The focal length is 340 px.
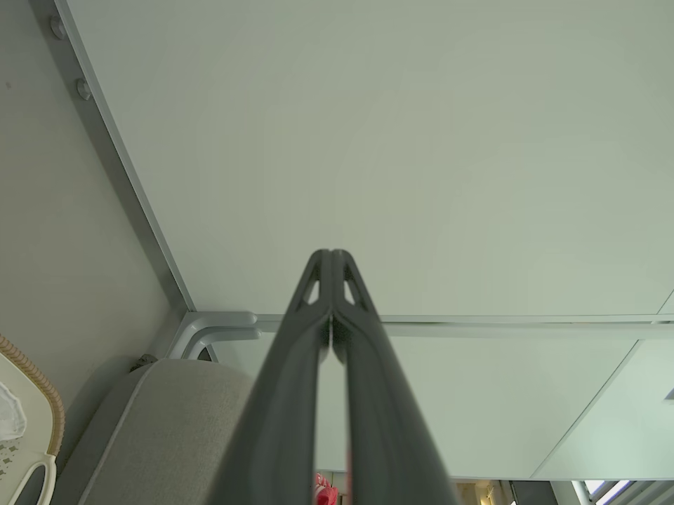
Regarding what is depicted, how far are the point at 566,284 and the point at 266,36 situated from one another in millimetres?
694

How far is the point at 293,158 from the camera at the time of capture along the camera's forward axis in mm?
602

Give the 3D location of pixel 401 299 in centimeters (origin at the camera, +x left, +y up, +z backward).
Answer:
(-13.4, -9.9, -71.6)

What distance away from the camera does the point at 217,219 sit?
2.250 feet

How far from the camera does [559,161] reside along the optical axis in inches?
21.61

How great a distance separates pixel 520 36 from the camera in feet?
1.498

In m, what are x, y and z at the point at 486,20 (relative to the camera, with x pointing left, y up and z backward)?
(-0.194, 0.300, -0.449)

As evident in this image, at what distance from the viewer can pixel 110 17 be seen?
1.598ft

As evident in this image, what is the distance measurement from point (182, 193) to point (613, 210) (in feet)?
2.561

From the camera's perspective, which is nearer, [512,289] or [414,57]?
[414,57]

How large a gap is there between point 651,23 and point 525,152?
0.210 metres

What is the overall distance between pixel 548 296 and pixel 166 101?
799 millimetres

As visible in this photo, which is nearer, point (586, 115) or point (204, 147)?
point (586, 115)

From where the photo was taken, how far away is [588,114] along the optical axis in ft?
1.676

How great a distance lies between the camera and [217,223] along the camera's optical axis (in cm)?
68.9

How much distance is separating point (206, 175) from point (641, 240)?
80.6 centimetres

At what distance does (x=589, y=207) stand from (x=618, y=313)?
0.287 metres

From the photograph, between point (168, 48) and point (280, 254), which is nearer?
point (168, 48)

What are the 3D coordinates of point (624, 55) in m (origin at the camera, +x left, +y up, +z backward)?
(-0.391, 0.269, -0.466)

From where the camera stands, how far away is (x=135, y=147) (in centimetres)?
59.9

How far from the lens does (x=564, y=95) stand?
1.633ft
